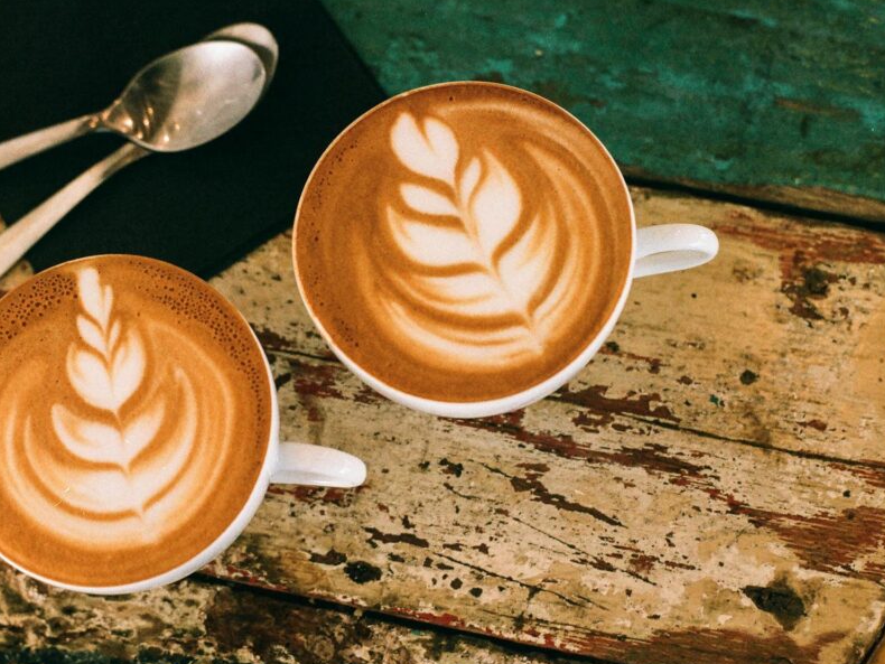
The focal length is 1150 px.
What's the distance to the espresso drink located at (464, 242) from the camera position (centimetres)?
About 33.3 centimeters.

Depth-wise, the cup rim located at (491, 401) or the spot at pixel (557, 549): which comes first?
The cup rim located at (491, 401).

How far is the white ceramic cup located at (644, 261) from me, looking through this camera (centimetres)?
Somewhere near 34.2 centimeters.

Please tell me the depth of the spot at pixel (309, 466) as seen from the camera. Report lengths in centimetres.
I'd estimate 33.4 centimeters.

